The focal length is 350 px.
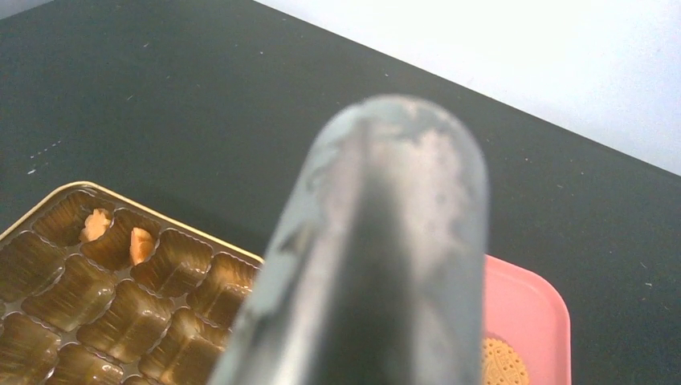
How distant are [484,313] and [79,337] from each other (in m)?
0.282

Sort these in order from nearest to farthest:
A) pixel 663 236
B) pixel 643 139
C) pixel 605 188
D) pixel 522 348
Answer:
pixel 522 348
pixel 663 236
pixel 605 188
pixel 643 139

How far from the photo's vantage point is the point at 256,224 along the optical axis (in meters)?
0.315

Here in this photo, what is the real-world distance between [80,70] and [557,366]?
579mm

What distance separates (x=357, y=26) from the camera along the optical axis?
518 mm

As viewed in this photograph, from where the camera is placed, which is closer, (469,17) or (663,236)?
(663,236)

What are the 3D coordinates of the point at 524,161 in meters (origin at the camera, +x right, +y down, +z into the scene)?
(0.215, -0.037, 0.396)

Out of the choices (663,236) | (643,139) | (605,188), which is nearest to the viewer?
(663,236)

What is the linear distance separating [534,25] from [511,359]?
1.199ft

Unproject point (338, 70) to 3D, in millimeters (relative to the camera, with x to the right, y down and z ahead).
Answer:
(3, -164, 465)

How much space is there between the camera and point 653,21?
0.347 meters

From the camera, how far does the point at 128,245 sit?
264 millimetres

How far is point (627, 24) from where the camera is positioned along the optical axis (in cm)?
35.9

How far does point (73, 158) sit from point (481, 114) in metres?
0.461

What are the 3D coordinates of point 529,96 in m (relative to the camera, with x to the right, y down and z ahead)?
(0.256, -0.129, 0.457)

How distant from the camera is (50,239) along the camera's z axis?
253 millimetres

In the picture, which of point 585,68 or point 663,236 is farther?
point 585,68

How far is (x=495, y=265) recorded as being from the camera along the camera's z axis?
0.305 m

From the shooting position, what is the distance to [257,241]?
0.306 meters

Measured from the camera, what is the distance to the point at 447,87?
0.467 metres

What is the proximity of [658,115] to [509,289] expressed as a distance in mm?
300

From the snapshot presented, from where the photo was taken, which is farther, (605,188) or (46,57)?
(46,57)

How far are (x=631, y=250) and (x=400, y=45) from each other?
37.5cm
